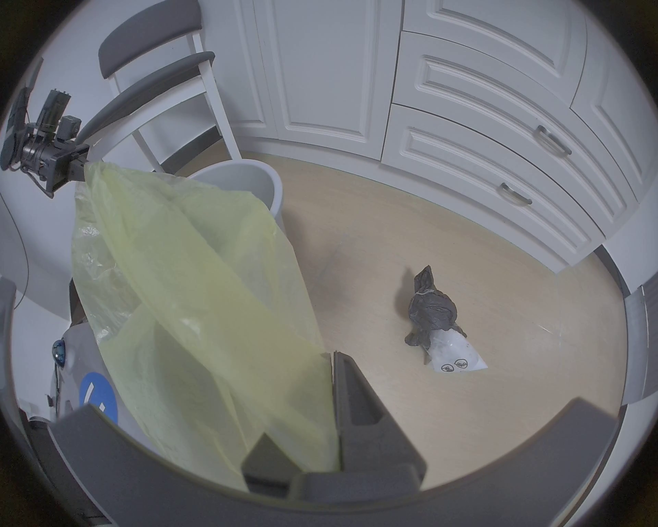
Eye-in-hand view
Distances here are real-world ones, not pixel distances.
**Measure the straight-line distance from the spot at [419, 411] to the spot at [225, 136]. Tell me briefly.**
roughly 0.76 meters

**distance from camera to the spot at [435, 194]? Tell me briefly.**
The depth is 0.49 meters.

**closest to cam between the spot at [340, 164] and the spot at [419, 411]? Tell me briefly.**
The spot at [419, 411] is the nearer one.

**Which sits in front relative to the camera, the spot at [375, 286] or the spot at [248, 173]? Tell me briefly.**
the spot at [248, 173]

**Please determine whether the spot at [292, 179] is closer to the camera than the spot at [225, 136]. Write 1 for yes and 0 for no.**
0

